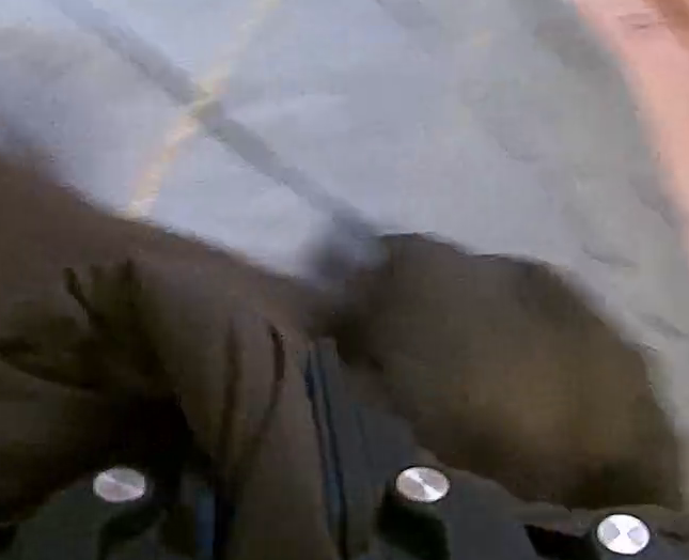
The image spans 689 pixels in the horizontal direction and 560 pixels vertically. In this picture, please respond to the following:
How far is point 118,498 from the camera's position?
77mm

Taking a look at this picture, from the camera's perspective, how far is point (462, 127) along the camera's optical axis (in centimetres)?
43.6

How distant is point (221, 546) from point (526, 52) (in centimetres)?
51.9

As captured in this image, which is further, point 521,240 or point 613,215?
point 613,215

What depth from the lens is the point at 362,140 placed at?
0.37 metres

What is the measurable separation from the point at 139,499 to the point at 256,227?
238mm

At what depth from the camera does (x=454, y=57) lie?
0.44 m

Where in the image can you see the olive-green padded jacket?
(6, 359)

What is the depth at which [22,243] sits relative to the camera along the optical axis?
0.591 feet

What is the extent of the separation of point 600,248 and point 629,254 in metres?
0.06

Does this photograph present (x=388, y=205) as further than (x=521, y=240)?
No

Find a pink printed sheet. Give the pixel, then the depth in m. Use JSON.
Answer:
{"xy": [669, 47], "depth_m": 0.854}

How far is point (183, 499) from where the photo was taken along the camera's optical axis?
0.274ft

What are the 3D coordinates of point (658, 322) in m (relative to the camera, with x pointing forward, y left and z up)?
(0.617, -0.321, -0.051)

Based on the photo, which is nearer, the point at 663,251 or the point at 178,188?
the point at 178,188

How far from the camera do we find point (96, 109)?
260mm

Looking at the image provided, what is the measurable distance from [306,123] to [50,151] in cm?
14.1

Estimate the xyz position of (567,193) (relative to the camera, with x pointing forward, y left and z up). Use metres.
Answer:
(0.525, -0.188, 0.067)

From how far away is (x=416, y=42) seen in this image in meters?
0.42
